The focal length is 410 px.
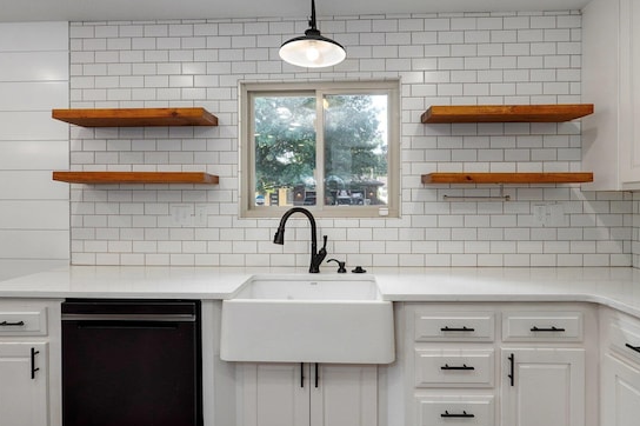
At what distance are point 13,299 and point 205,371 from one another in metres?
0.94

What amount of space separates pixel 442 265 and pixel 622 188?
3.27ft

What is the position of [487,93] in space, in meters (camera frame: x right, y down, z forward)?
(1.00, -0.71, 2.40)

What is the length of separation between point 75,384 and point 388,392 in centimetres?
141

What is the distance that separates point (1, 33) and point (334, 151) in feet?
7.20

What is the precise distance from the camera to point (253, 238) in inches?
100.0

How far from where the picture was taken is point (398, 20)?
243 centimetres

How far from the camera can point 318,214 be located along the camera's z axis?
2.54 metres

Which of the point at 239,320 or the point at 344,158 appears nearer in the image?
the point at 239,320

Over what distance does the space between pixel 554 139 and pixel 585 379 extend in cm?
133

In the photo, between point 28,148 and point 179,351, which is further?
point 28,148

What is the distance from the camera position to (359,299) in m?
2.30

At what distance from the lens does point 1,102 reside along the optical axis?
260cm

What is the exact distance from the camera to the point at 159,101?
8.36 feet

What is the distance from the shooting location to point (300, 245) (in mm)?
2530

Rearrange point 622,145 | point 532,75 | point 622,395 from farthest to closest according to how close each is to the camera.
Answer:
point 532,75 → point 622,145 → point 622,395

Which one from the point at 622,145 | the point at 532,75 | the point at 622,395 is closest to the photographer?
the point at 622,395

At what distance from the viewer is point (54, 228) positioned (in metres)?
2.61

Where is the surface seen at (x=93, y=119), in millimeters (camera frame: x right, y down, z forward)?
(-1260, -522, 2317)

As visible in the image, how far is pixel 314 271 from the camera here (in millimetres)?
2325

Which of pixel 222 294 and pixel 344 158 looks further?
pixel 344 158

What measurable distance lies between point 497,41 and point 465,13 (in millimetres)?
253

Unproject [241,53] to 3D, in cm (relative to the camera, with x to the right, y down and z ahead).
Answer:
(-48, -98, 251)
